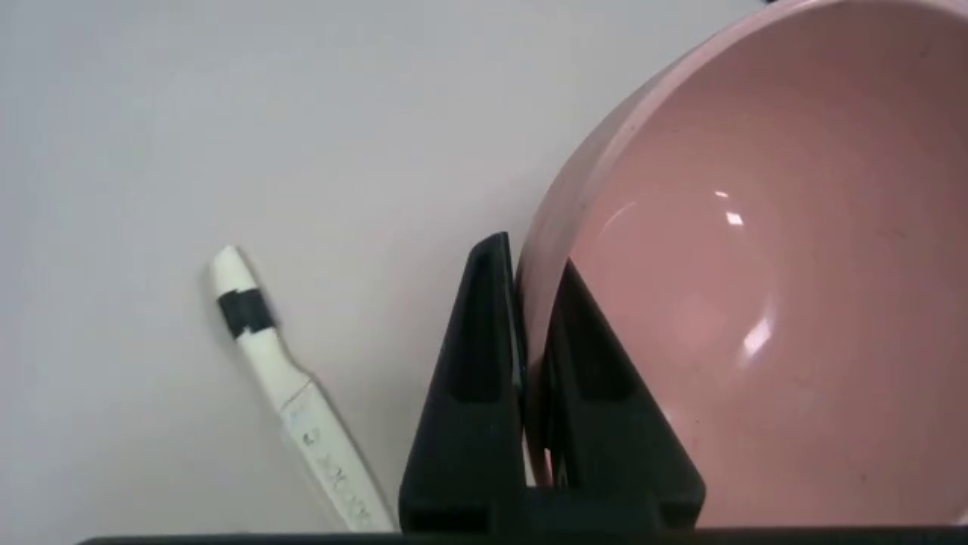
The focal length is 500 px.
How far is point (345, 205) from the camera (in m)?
0.338
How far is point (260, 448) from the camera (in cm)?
25.8
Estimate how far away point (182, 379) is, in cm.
26.7
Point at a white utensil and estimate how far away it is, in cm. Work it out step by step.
Position in the image: (288, 401)
Edges: (274, 410), (318, 384)
Span in the image = √((318 - 274)² + (410 - 384)²) = 51 px
Actual span ≈ 2.5 cm
Depth = focal length · actual span / span in the image = 500 · 2.5 / 51 = 24.5 cm
